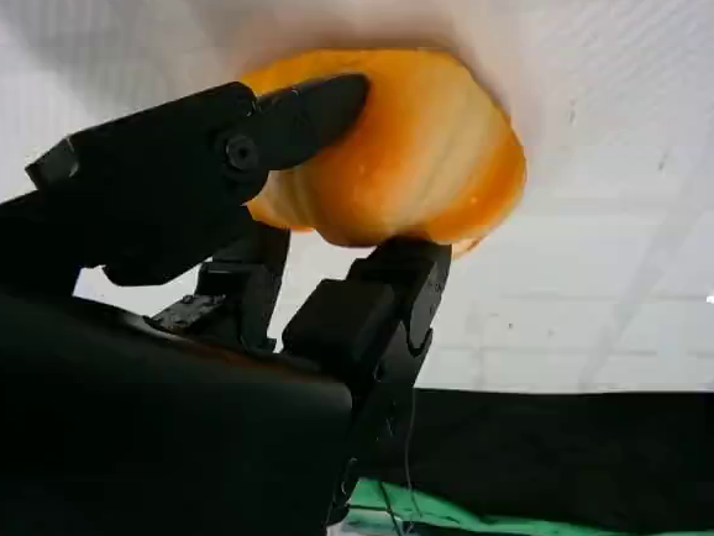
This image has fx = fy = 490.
Guess how far point x=457, y=521 is from the lens. I need it in meters.
=> 0.664 m
Please identify which of point x=552, y=447 and point x=609, y=332 is nearest the camera.
=> point x=609, y=332
Which one is deeper in the image, point x=71, y=26 or point x=499, y=348?
=> point x=499, y=348
Please report the distance between the lens and point x=668, y=31. I need it in meters.
=> 0.130 m
